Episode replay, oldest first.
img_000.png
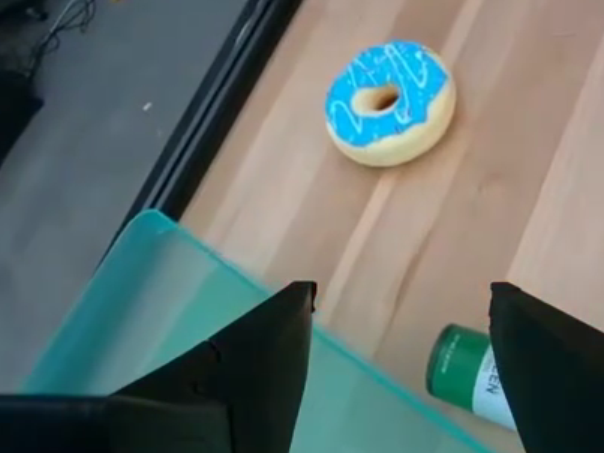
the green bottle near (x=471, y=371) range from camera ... 19.8 centimeters
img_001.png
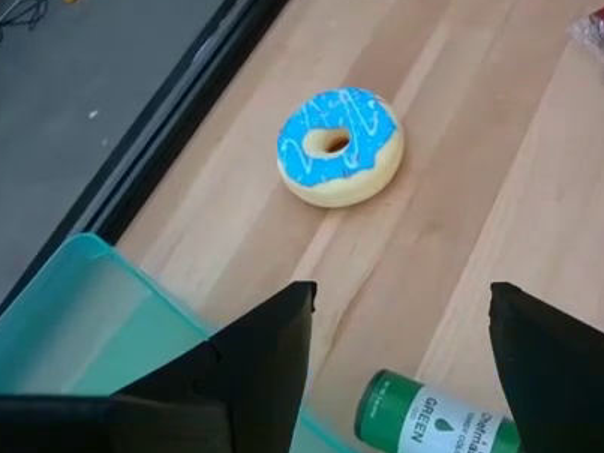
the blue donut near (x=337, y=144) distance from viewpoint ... 31.4 centimeters
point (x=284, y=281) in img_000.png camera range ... 30.9 centimeters
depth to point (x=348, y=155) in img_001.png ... 29.0 centimeters
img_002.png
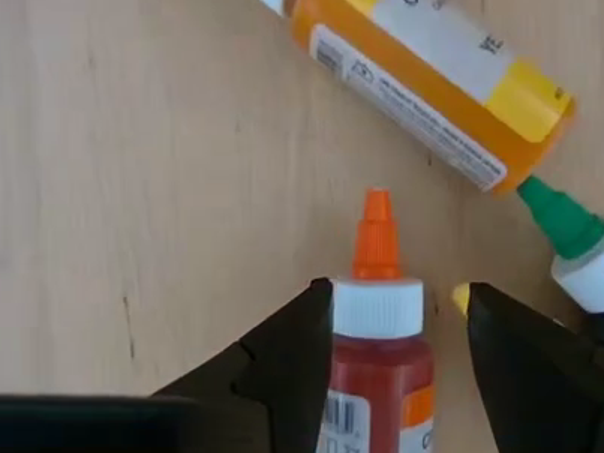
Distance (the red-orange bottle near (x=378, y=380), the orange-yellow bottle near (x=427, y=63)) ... 8.0 centimeters
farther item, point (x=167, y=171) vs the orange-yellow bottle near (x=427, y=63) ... point (x=167, y=171)
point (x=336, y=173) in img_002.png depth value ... 15.6 centimeters
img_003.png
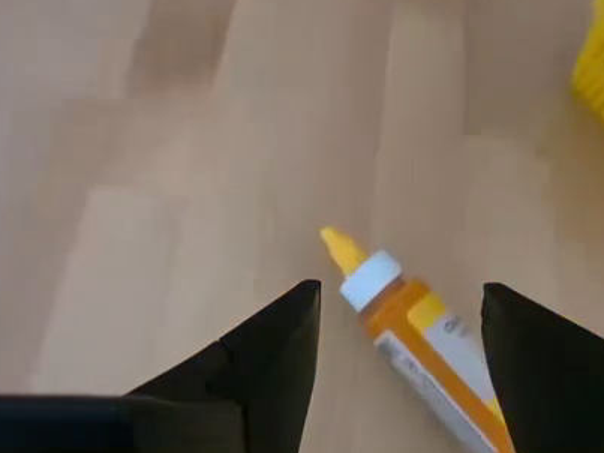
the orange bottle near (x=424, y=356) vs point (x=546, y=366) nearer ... point (x=546, y=366)
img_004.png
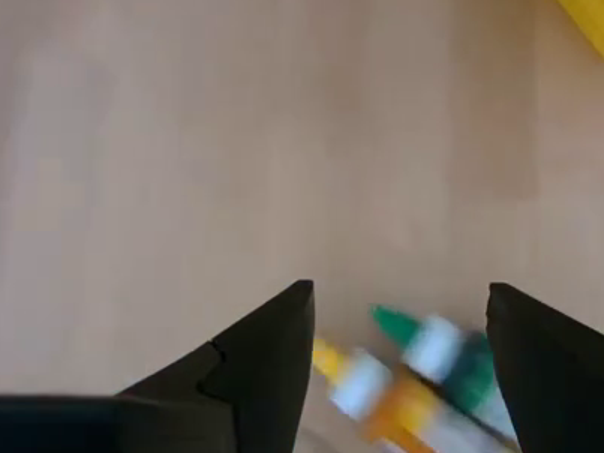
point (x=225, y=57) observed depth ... 27.5 centimeters
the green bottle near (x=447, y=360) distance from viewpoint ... 20.7 centimeters
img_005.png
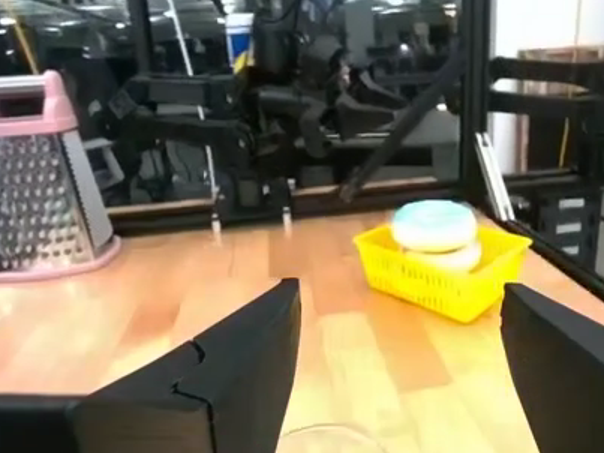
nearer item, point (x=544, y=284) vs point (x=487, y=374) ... point (x=487, y=374)
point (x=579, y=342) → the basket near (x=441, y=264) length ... 38.7 centimeters
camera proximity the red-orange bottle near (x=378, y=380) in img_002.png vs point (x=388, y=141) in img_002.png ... the red-orange bottle near (x=378, y=380) in img_002.png
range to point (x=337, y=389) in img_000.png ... 26.4 centimeters
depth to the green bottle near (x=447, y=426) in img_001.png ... 19.7 centimeters
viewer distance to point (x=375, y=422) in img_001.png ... 21.1 centimeters
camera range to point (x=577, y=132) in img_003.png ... 26.2 centimeters
